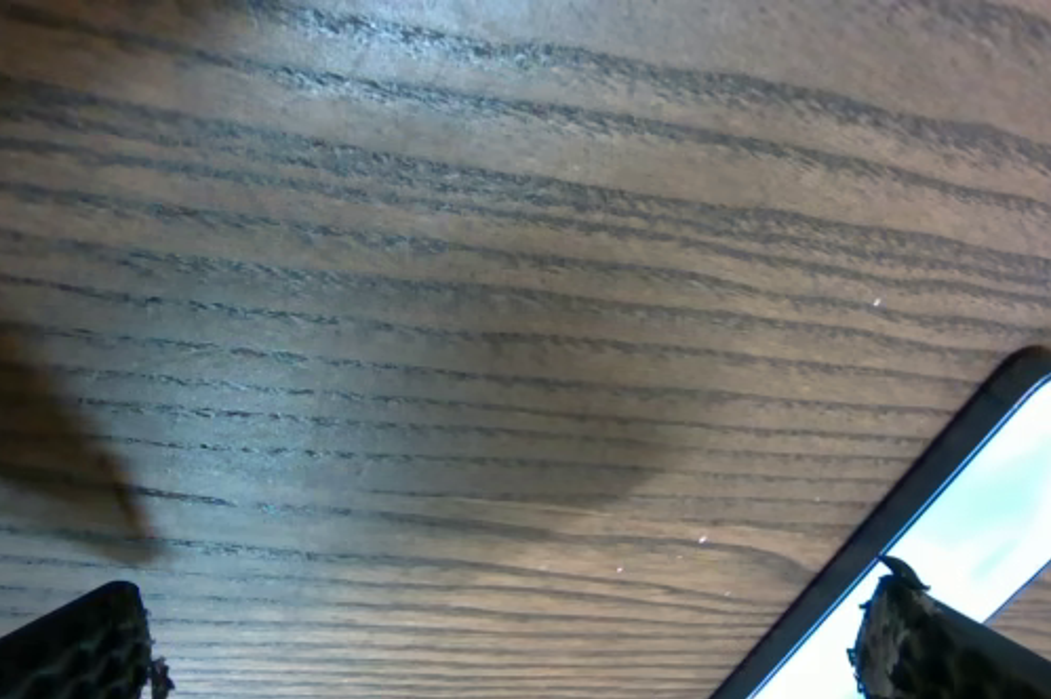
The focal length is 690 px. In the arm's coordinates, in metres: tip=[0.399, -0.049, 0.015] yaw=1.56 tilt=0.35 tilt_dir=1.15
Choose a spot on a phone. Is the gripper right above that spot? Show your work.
Phone: at (1041, 453)
Where the gripper would land: (433, 503)
Gap right in the image: about 0.141 m
Gap up in the image: about -0.017 m, ignoring height (the point only appears above the landing spot because of the viewpoint)
Image right, in the arm's axes = (cos(yaw), sin(yaw)) = (cos(1.56), sin(1.56)) = (0.011, 1.000)
Image up, in the arm's axes = (-sin(yaw), cos(yaw)) = (-1.000, 0.011)
Move = gap right * image right + gap up * image up = 0.141 * (0.011, 1.000) + (-0.017) * (-1.000, 0.011) = (0.019, 0.141) m
New position = tip + move = (0.399, -0.049) + (0.019, 0.141) = (0.418, 0.092) m
Distance to move = sqrt(0.019^2 + 0.141^2) = 0.142 m
Lined up (within 0.02 m)? 0.142 >= 0.02, so no
